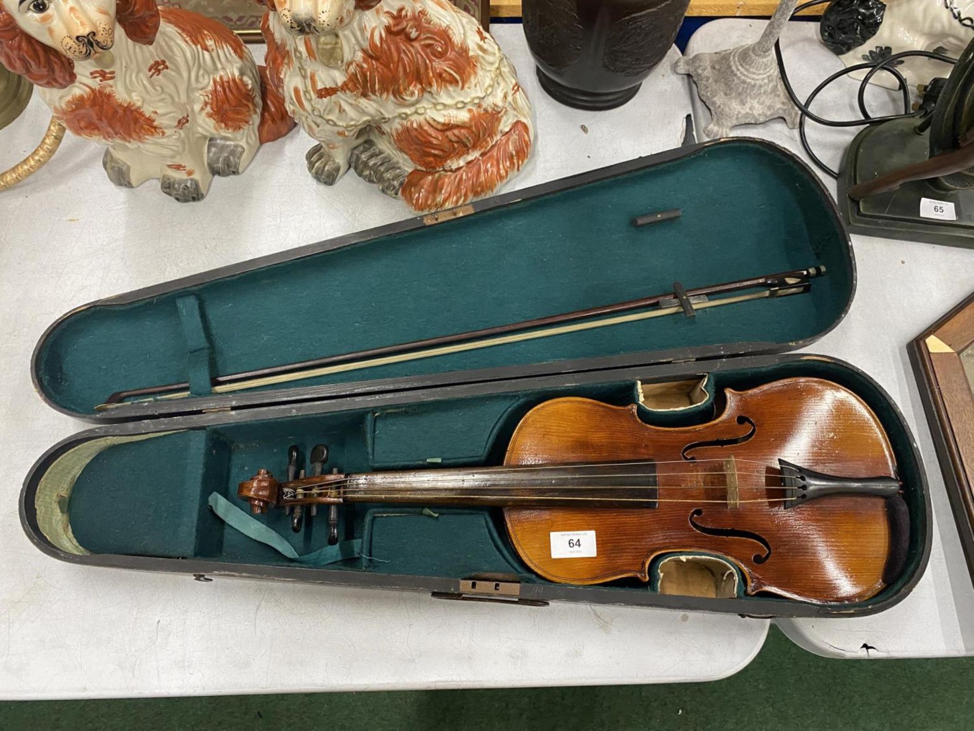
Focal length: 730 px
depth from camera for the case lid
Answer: Approximately 72.4 centimeters.
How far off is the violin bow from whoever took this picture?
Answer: The violin bow sits about 69.8 centimeters away.
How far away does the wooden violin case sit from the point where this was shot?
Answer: Approximately 65.7 centimeters.
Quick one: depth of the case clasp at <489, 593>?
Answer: I'd estimate 60.6 centimeters.
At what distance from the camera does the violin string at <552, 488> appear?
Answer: Looks like 63.1 centimeters.
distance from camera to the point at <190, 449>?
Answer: 67.8 centimeters from the camera.
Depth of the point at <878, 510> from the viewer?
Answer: It's roughly 62.4 centimeters from the lens.
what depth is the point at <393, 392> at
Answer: Somewhere near 66.5 centimeters.
